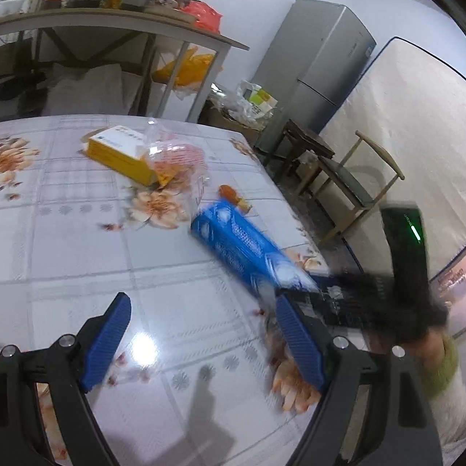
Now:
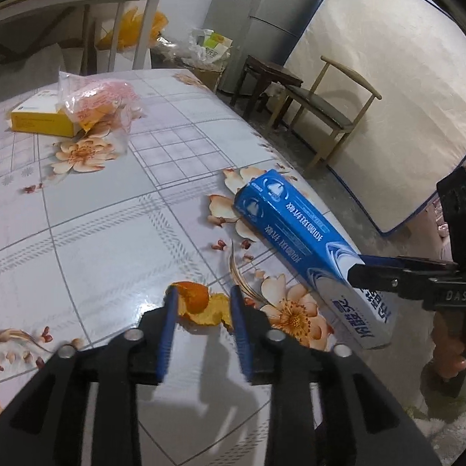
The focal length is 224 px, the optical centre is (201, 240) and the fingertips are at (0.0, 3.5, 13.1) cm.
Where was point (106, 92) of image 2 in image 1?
[185, 153]
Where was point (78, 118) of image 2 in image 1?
[155, 168]
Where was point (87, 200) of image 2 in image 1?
[164, 255]
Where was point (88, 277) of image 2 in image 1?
[164, 320]
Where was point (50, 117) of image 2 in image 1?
[131, 161]
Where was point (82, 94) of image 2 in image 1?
[164, 147]
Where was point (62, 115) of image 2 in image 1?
[143, 162]
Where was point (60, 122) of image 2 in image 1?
[139, 168]
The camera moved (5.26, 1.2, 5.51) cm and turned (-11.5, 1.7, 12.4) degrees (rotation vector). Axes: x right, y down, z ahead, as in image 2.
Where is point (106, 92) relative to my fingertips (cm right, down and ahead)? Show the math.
Same point in image 1: (185, 153)
Lens distortion: too large to triangulate
Estimated depth ≈ 20.7 cm
Right of the camera ≈ -11.3 cm
Down from the camera ≈ -17.8 cm
Offset = (right, down, depth) − fingertips = (-11.3, -17.8, 20.7) − (0.0, 3.5, 13.1) = (-11.3, -21.3, 7.6) cm
If I closed now, would that point be between the fingertips? no
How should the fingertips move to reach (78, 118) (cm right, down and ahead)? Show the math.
Same point in image 1: (155, 168)
Lens distortion: too large to triangulate
Estimated depth ≈ 19.4 cm
Right of the camera ≈ -13.7 cm
Down from the camera ≈ -13.7 cm
Offset = (right, down, depth) − fingertips = (-13.7, -13.7, 19.4) − (0.0, 3.5, 13.1) = (-13.7, -17.2, 6.3) cm
If I closed now, would that point be between the fingertips? no
